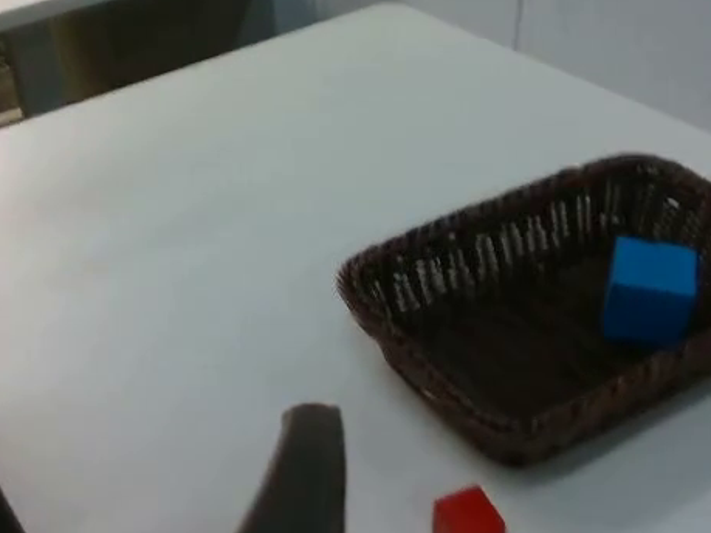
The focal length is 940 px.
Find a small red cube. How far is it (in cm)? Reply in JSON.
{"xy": [470, 522], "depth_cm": 51.1}
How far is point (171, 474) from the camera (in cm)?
58.5
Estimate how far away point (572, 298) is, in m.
0.684
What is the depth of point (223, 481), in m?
0.579
